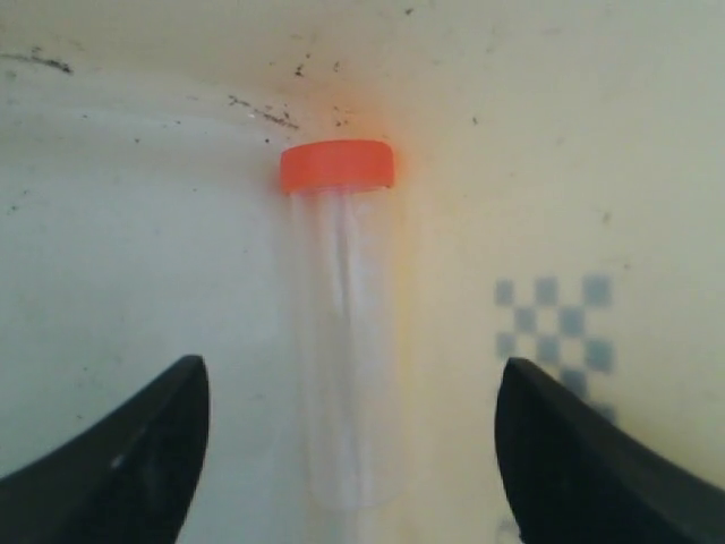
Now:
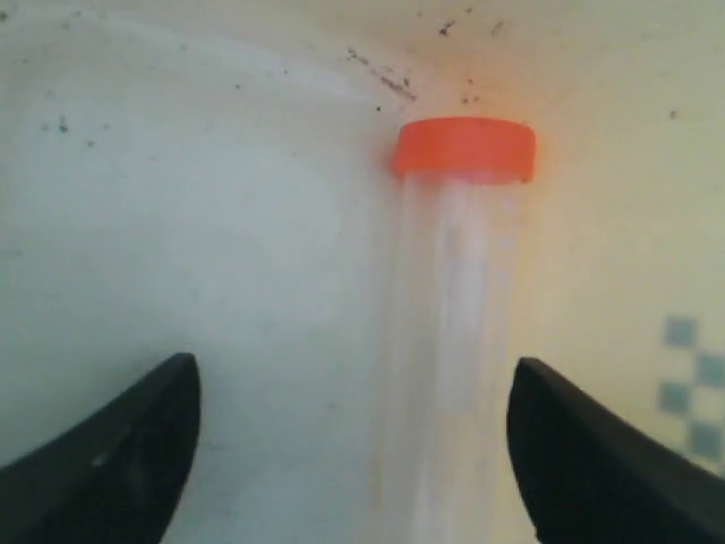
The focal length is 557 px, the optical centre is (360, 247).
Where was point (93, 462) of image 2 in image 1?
on the gripper
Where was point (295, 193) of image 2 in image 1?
[230, 216]
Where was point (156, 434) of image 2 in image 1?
on the gripper
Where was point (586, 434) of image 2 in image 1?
on the gripper
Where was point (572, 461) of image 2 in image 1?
on the gripper
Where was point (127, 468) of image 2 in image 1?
on the gripper
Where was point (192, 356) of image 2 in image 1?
on the gripper
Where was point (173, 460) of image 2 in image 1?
on the gripper
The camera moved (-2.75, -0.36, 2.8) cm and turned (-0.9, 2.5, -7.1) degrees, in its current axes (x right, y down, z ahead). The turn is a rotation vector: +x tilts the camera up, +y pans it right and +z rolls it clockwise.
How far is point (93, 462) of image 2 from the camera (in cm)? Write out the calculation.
Same point in image 1: it moves with the camera, so can't triangulate
Depth ≈ 7.6 cm
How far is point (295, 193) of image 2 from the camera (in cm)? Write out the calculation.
Same point in image 1: (230, 216)
Lens distortion: small
With the camera's turn undone = (230, 216) rotated by (0.9, -2.5, 7.1) degrees = (209, 189)
Parallax in x = 209 - 295 = -86 px
Pixels from centre = 209 - 360 = -151 px
Depth = (focal length * move right - pixels from centre * move ahead) / parallax = (557 * (-2.75) - (-151) * 2.8) / (-86) = (-1531.75 - (-422.8)) / (-86) = -1108.95 / (-86) = 12.9 cm
